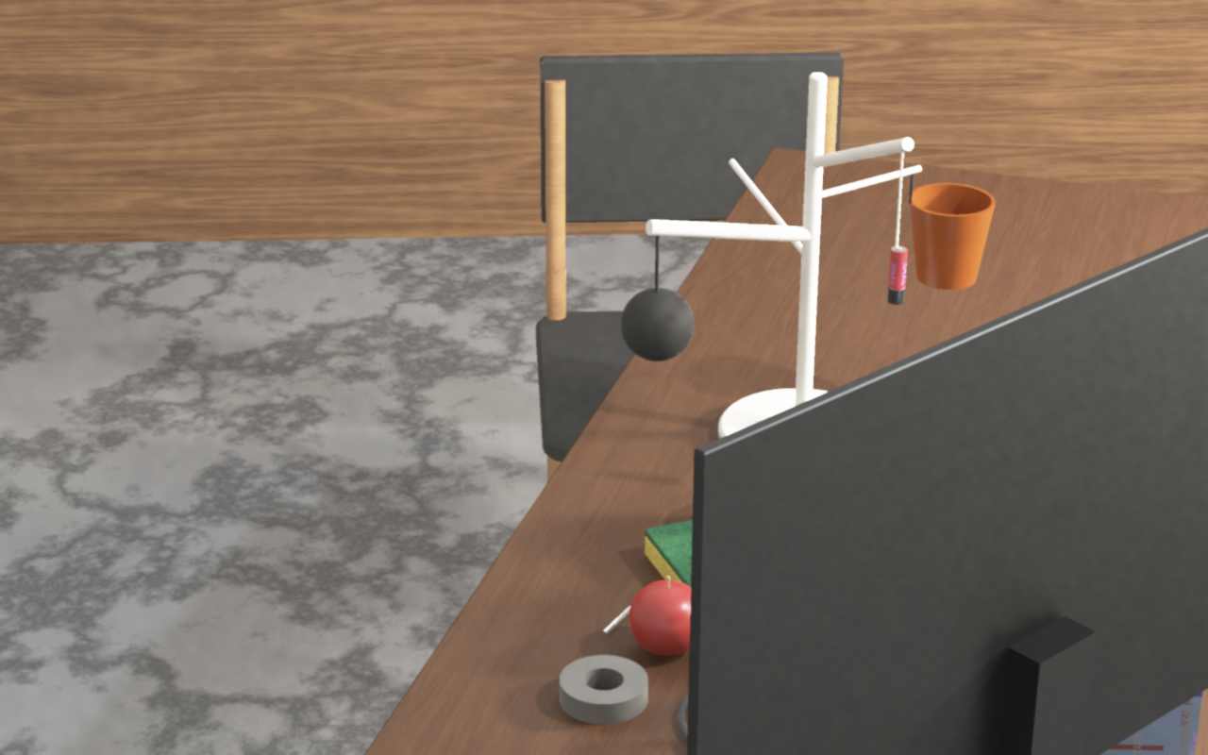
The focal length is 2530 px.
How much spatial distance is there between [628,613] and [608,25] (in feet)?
9.481

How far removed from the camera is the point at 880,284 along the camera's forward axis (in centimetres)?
273.3

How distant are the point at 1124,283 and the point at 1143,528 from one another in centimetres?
19.5

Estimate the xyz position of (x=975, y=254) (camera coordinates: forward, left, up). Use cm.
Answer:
(236.1, -34.6, 11.5)

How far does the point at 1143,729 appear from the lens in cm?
190.1

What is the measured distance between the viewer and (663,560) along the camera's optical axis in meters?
2.177

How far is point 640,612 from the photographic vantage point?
6.733 ft

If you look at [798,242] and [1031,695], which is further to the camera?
[798,242]

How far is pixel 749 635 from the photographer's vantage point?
4.566 feet

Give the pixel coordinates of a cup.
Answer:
(949,233)

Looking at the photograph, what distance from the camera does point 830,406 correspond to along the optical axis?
137.0cm

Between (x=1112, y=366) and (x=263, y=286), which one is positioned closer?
(x=1112, y=366)

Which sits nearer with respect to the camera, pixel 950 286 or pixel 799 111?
pixel 950 286

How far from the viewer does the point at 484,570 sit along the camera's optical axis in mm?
3915

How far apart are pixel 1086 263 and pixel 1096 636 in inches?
47.06

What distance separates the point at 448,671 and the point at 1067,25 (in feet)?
10.476

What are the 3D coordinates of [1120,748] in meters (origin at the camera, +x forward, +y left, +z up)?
(1.909, -0.389, -0.280)

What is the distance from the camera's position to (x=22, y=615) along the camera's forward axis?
3.791m
